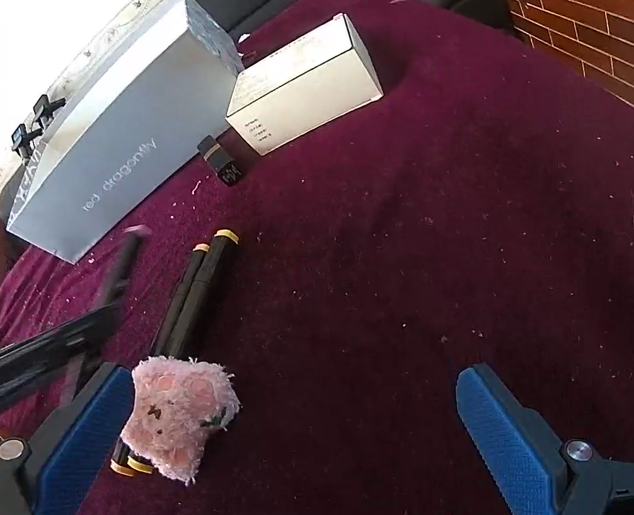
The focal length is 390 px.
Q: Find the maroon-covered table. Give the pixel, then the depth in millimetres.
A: 438,254, 161 mm
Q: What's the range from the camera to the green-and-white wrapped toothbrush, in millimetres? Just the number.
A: Not found
